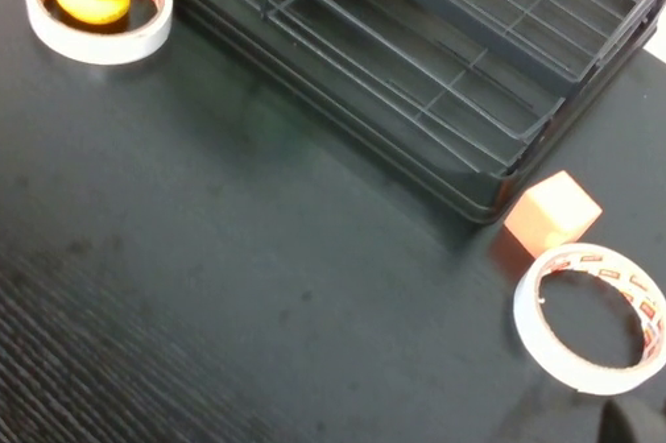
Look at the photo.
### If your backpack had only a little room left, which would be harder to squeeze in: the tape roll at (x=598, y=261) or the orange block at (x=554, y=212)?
the tape roll

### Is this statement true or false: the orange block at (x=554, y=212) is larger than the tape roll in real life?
false

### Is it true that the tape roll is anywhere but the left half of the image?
yes

